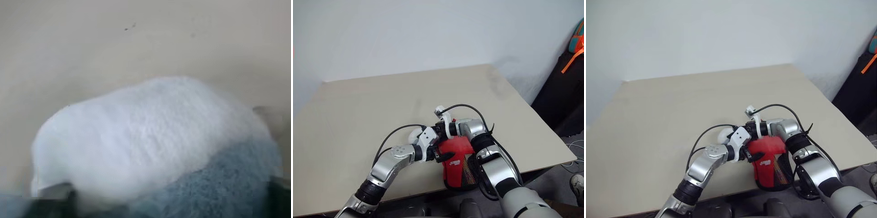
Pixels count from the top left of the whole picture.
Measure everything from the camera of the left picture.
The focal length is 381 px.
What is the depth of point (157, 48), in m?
0.218
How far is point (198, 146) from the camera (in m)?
0.088
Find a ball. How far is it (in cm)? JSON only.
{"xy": [157, 185], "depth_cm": 8.5}
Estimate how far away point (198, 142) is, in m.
0.089
